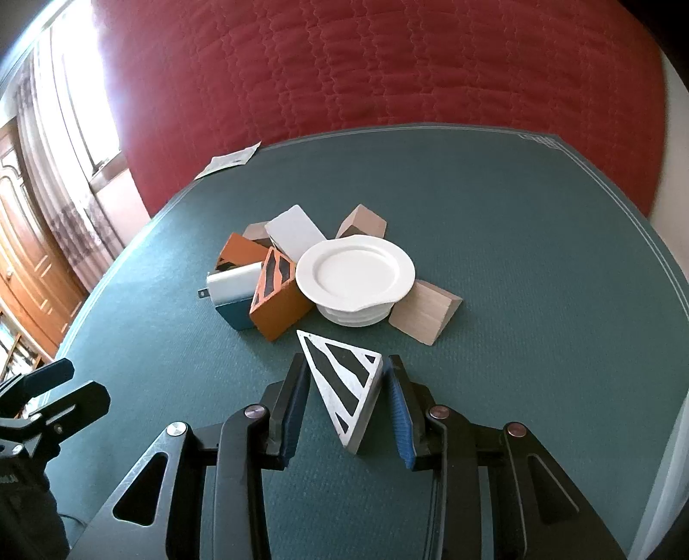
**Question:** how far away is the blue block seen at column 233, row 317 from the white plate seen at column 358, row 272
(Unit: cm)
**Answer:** ~8.3 cm

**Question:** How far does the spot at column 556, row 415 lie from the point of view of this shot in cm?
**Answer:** ~8.9 cm

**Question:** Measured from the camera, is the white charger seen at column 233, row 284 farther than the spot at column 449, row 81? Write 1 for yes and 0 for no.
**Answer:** 0

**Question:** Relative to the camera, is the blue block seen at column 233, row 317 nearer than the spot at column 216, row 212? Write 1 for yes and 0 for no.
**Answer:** 1

